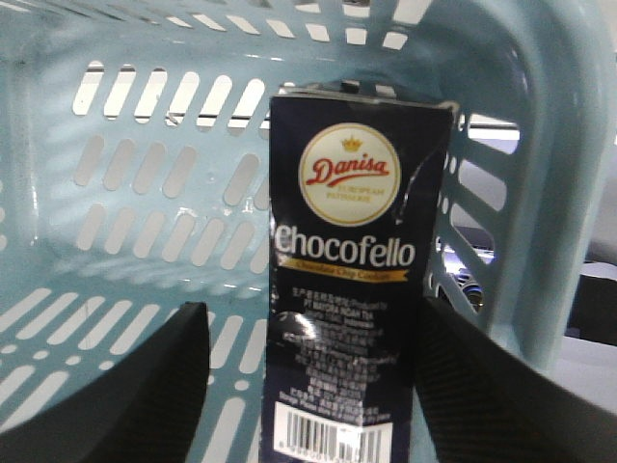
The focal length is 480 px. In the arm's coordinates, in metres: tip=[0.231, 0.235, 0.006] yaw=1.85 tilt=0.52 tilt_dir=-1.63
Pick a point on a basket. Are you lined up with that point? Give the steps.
Basket: pixel (133, 101)
Spot straight below the gripper: (309, 333)
Error right in the picture ~ -0.160 m
Error up in the picture ~ 0.060 m
Picture right, in the arm's axes = (cos(yaw), sin(yaw)) = (cos(1.85), sin(1.85)) = (-0.276, 0.961)
Picture up, in the arm's axes = (-sin(yaw), cos(yaw)) = (-0.961, -0.276)
Move = error right * picture right + error up * picture up = -0.160 * (-0.276, 0.961) + 0.060 * (-0.961, -0.276) = (-0.013, -0.170) m
Goal = tip + move = (0.231, 0.235) + (-0.013, -0.170) = (0.218, 0.065) m
Distance to move = sqrt((-0.013)**2 + (-0.170)**2) = 0.170 m
Lined up (within 0.02 m)? 0.170 >= 0.02, so no
